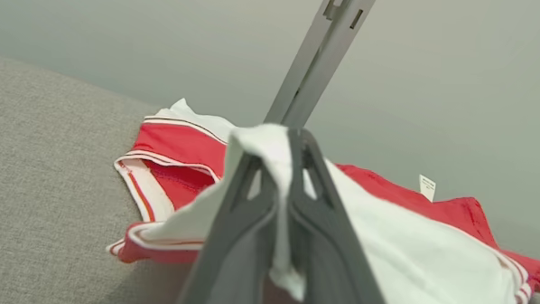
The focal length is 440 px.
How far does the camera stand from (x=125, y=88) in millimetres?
736

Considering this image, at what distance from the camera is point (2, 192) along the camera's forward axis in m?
0.289

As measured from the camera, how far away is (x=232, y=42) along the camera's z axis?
71.6 centimetres

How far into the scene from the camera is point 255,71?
0.751 m

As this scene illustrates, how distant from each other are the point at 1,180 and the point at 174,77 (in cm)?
46.7

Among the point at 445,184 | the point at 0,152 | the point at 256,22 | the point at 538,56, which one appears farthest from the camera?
the point at 445,184

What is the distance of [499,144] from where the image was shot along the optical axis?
89.8cm

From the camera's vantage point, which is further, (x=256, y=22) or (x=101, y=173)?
(x=256, y=22)

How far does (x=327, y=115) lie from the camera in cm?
81.8

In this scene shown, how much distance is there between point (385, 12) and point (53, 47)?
1.787 feet

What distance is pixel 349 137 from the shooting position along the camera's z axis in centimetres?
84.9

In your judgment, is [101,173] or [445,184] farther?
[445,184]

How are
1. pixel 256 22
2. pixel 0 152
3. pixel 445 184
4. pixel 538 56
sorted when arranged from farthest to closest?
1. pixel 445 184
2. pixel 538 56
3. pixel 256 22
4. pixel 0 152

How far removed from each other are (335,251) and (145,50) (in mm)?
692

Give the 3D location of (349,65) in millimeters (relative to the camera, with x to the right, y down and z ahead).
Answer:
(145, -155, 764)

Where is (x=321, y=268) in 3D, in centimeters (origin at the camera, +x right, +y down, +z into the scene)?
(0.9, 1.9, 7.3)

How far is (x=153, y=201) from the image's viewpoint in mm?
334

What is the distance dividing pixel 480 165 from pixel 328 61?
425 millimetres

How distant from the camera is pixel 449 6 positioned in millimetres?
721

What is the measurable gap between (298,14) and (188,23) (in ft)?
0.587

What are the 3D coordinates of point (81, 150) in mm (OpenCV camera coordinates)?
(-150, -2, 352)

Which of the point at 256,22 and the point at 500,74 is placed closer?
the point at 256,22

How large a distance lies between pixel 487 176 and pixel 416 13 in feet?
1.395
